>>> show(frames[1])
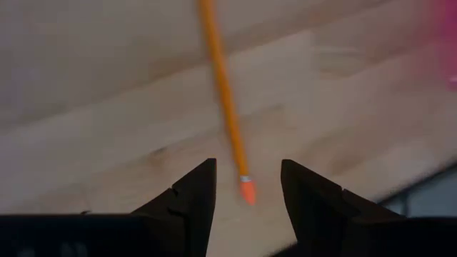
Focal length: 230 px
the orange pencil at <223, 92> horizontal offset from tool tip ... 1.5 cm left
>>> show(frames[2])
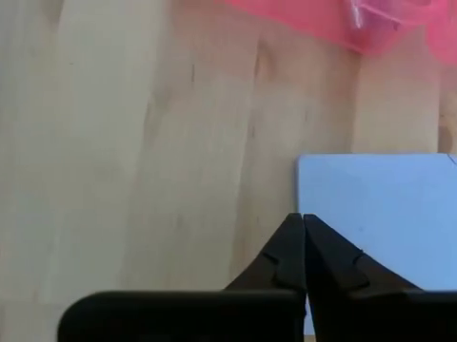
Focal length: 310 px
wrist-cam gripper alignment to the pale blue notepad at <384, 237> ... 3.8 cm right, then 1.9 cm down
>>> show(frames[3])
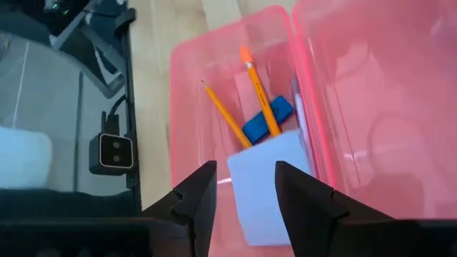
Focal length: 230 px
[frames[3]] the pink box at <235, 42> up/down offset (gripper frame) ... 5.6 cm up
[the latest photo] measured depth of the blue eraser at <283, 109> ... 20.8 cm
